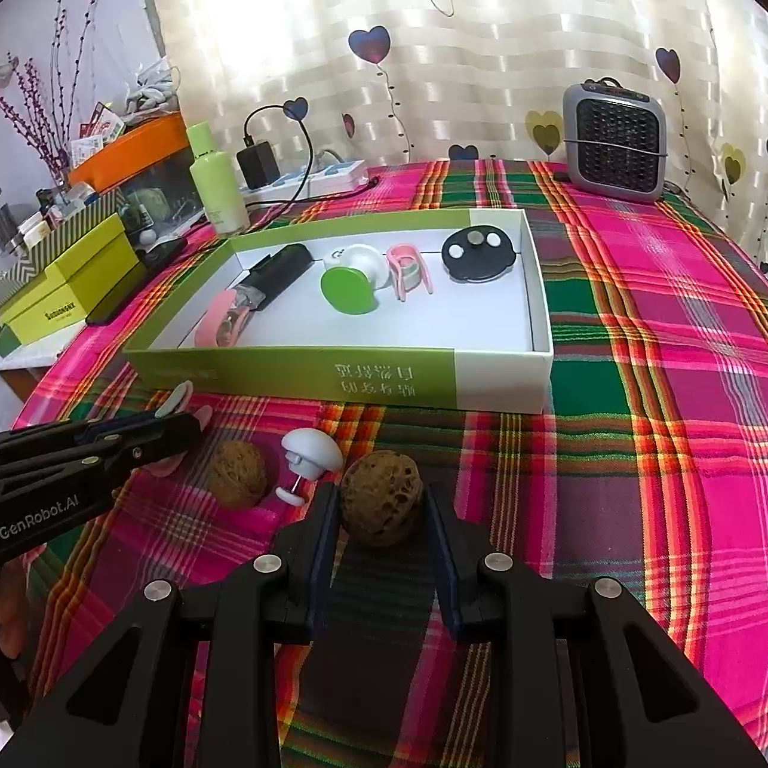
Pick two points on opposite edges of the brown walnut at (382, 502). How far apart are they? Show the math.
Real span ≈ 3.2 cm
Endpoints: (380, 449), (385, 547)
Span in pixels = √((385 - 380)² + (547 - 449)²) = 98 px
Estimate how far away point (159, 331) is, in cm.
22.0
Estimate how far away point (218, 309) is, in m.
0.215
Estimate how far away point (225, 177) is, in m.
0.341
